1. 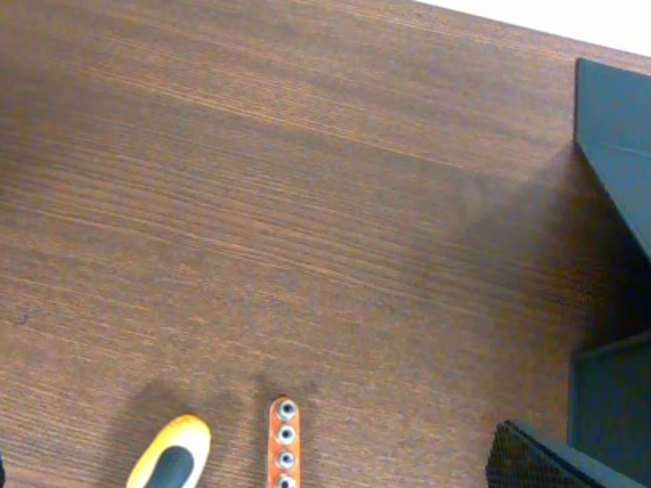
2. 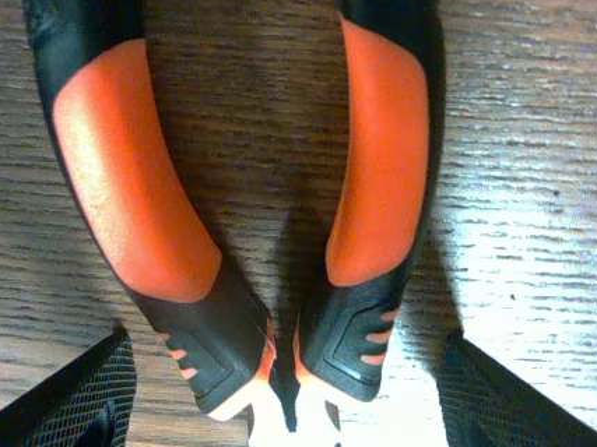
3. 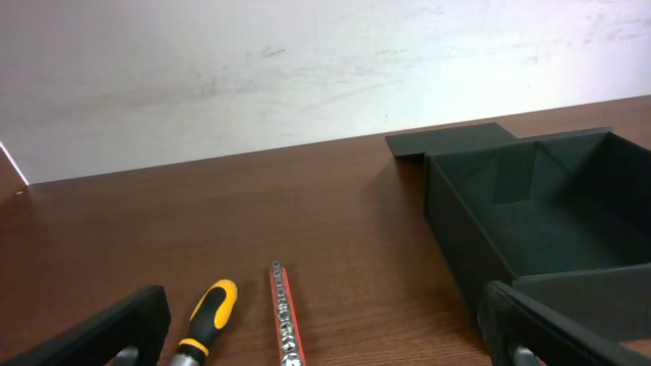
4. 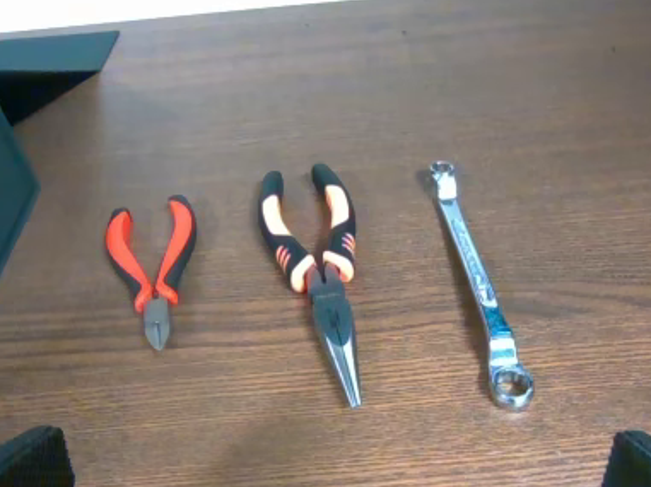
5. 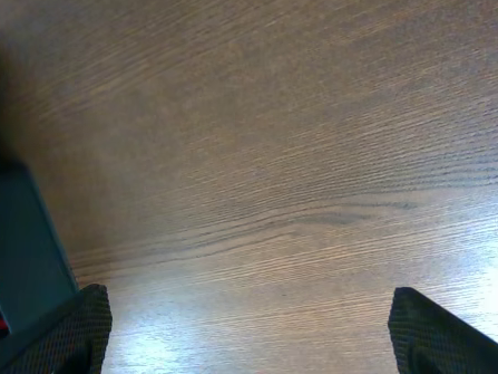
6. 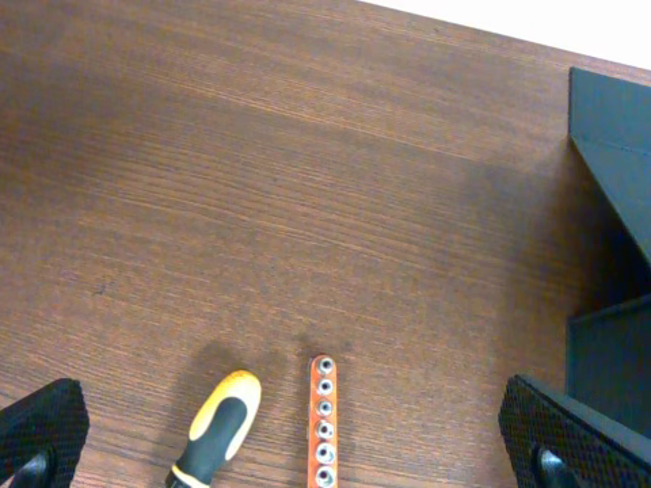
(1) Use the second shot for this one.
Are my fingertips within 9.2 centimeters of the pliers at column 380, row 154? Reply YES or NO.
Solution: YES.
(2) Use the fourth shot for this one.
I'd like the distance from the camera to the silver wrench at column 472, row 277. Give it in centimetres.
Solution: I'd estimate 29.0 centimeters.
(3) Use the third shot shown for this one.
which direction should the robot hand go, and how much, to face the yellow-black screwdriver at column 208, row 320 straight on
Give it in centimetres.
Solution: It needs 9.5 centimeters left and 14.4 centimeters down.
